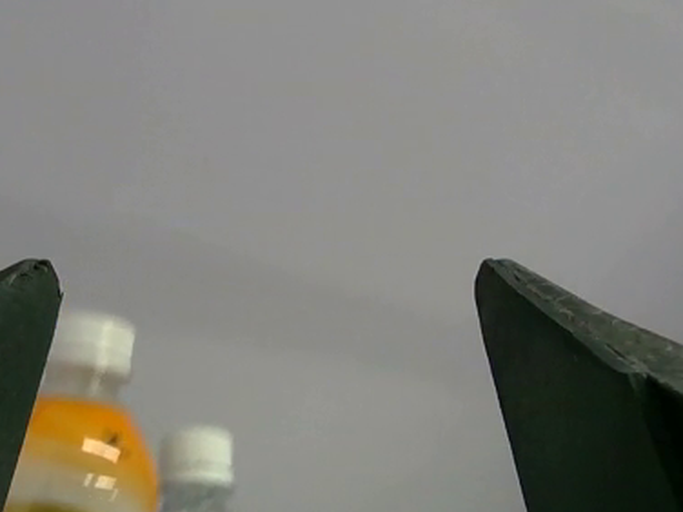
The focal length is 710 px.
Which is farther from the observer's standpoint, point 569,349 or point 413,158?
point 413,158

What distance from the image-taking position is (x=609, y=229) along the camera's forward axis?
73.8 cm

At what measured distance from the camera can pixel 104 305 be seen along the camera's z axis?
0.54 m

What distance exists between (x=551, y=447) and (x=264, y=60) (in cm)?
43.5

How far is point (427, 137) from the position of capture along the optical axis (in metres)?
0.60

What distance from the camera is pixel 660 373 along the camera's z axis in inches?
3.48

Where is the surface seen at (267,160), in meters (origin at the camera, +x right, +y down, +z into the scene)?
(-0.057, -0.074, 0.541)

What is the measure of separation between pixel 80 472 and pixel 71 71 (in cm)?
31.2

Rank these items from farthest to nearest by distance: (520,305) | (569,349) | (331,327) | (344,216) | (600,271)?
(600,271) > (331,327) > (344,216) > (520,305) > (569,349)

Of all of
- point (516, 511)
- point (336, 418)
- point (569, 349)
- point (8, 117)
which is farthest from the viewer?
point (516, 511)

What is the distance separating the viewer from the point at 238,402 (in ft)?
2.07

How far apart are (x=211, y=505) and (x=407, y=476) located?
51.5 cm

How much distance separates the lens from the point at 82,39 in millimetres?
444

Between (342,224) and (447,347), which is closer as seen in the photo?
(342,224)

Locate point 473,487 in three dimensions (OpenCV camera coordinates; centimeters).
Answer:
(14.5, 25.5, 82.4)

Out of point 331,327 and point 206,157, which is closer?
point 206,157

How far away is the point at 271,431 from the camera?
66.1cm

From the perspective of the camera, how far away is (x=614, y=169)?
70.5 centimetres

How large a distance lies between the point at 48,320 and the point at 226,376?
0.48m

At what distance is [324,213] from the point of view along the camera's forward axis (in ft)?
1.92

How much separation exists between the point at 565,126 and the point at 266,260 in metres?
0.30

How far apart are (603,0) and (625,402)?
1.993 ft

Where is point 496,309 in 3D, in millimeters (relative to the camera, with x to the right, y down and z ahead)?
(30, 10, 143)
